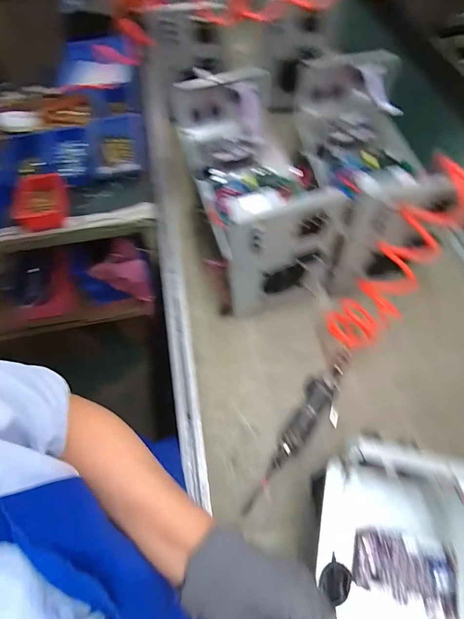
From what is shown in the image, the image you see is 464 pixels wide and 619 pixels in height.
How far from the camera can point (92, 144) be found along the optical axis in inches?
37.90

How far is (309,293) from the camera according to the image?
2.274 feet

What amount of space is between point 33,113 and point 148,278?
1.872 feet

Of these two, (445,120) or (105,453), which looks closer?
(105,453)

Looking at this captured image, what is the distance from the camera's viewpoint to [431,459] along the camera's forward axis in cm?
33.3

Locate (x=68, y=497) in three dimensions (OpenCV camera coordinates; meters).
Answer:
(-0.119, 0.137, 0.261)

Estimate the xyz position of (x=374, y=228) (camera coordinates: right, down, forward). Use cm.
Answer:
(22.7, -13.0, 57.0)

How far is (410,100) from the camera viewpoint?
1170mm

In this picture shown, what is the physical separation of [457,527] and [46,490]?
413mm

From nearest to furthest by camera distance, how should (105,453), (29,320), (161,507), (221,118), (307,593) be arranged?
(307,593), (161,507), (105,453), (221,118), (29,320)

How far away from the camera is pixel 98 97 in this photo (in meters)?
1.023

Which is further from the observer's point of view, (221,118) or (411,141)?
(411,141)

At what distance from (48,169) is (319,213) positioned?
76.2cm

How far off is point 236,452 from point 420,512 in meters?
0.290

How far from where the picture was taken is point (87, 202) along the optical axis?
2.926 ft

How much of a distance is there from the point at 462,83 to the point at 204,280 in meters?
1.062

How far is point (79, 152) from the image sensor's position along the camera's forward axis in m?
0.947

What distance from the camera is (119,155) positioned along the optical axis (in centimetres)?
97.0

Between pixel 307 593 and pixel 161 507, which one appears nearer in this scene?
pixel 307 593

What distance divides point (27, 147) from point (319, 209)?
2.851 ft

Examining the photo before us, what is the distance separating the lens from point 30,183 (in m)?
0.889

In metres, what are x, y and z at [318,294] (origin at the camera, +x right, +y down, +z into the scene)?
(0.167, -0.030, 0.690)

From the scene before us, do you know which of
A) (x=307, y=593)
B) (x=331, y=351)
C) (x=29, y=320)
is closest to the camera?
(x=307, y=593)
